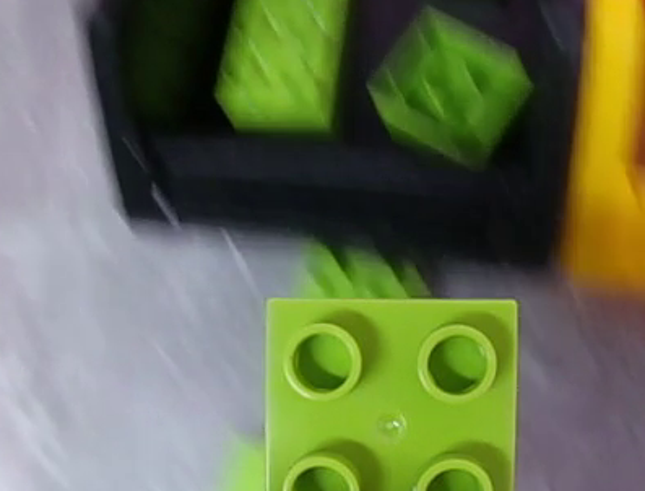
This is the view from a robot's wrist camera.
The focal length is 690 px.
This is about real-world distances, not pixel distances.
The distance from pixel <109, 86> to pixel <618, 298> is 150 millimetres.
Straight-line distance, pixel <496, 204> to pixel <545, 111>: 27 millimetres.
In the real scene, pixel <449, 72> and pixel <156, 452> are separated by 143 millimetres, point to point.
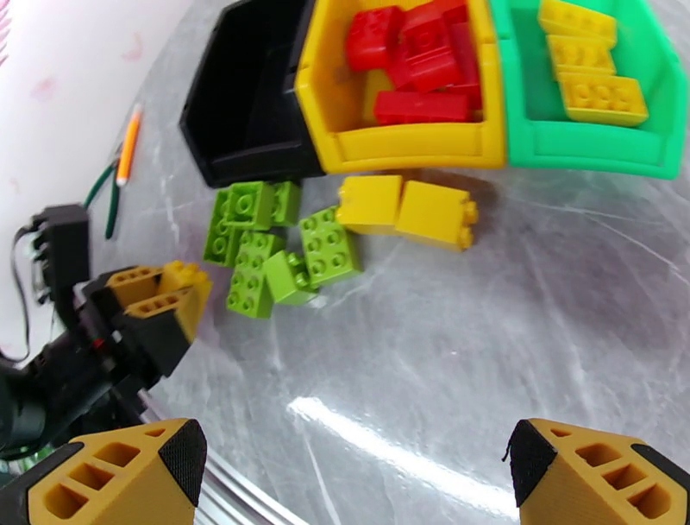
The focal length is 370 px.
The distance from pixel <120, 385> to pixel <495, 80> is 293 millimetres.
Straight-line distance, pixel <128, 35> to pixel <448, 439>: 748 millimetres.
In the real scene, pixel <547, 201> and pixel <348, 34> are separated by 188 millimetres, point to point.
